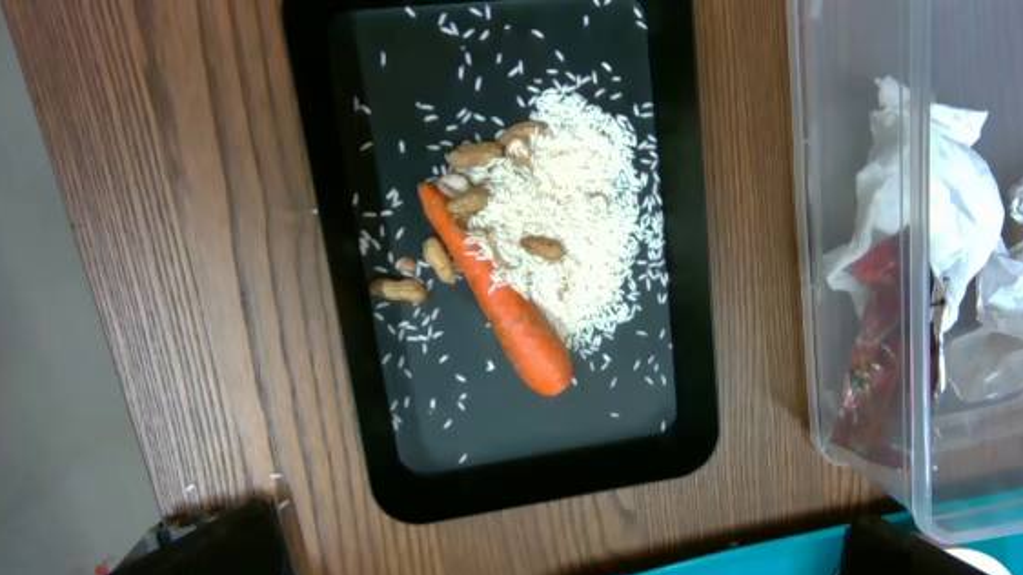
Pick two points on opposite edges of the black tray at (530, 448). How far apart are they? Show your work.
Real span ≈ 20.5 cm
Edges: (330, 263), (706, 238)
Apparent span = √((706 − 330)² + (263 − 238)²) = 377 px
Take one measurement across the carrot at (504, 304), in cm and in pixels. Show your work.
Real span ≈ 12.8 cm
Edges: (424, 184), (562, 390)
Apparent span = √((562 − 424)² + (390 − 184)²) = 248 px
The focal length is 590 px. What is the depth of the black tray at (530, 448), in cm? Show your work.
Depth = focal length × real span / apparent span = 590 × 20.5 / 377 = 32.1 cm
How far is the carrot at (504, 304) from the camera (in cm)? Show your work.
Depth = focal length × real span / apparent span = 590 × 12.8 / 248 = 30.5 cm
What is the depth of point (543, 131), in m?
0.307
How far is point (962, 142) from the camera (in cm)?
32.3
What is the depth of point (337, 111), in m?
0.295
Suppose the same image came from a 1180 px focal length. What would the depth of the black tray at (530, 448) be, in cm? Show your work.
Depth = focal length × real span / apparent span = 1180 × 20.5 / 377 = 64.2 cm
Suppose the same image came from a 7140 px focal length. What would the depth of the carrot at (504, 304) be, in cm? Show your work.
Depth = focal length × real span / apparent span = 7140 × 12.8 / 248 = 368.5 cm
